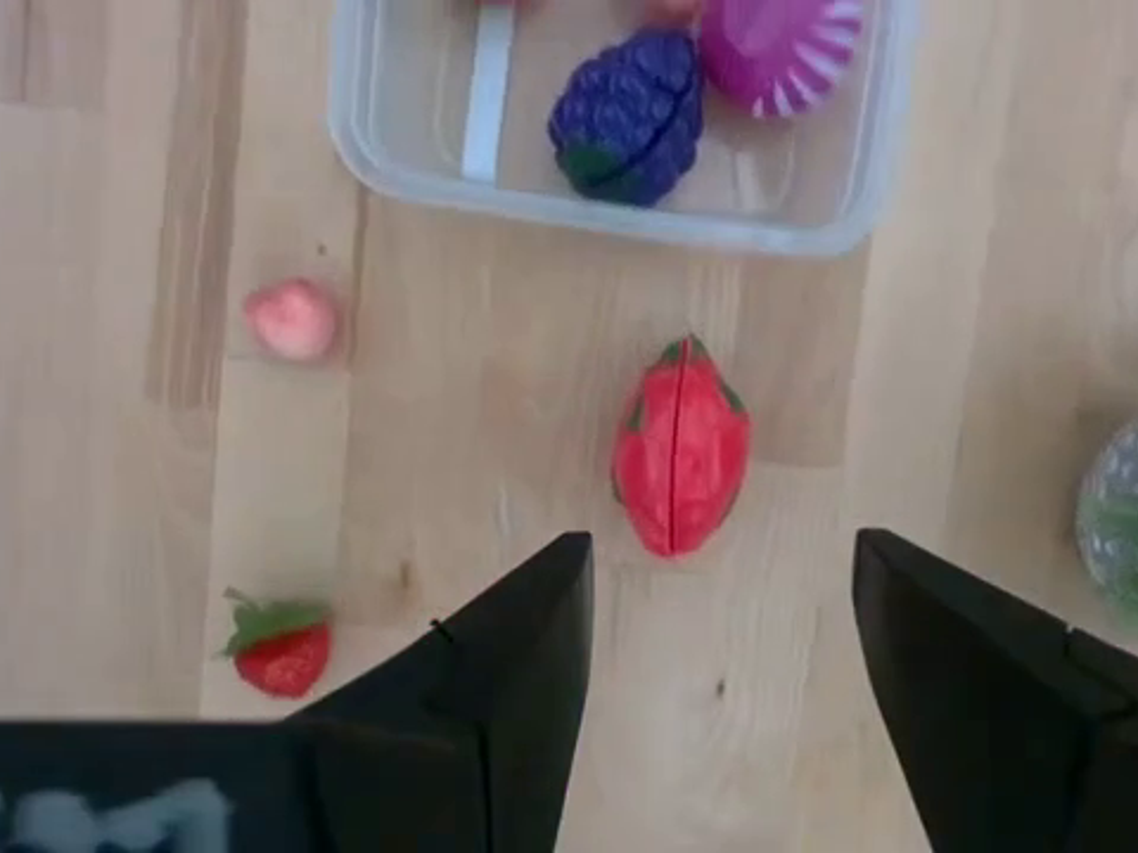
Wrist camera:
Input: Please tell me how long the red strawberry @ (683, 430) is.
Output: about 6.6 centimetres
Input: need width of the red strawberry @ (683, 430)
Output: about 4.4 centimetres
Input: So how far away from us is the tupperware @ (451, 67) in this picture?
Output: about 27.3 centimetres
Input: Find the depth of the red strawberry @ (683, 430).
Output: about 25.2 centimetres
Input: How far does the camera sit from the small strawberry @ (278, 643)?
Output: about 26.4 centimetres
